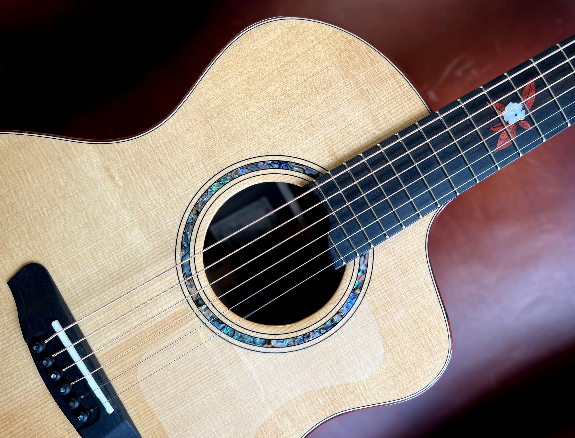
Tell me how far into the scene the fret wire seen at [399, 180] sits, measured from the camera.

Approx. 326 millimeters

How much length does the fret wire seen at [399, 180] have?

Approx. 55 millimeters

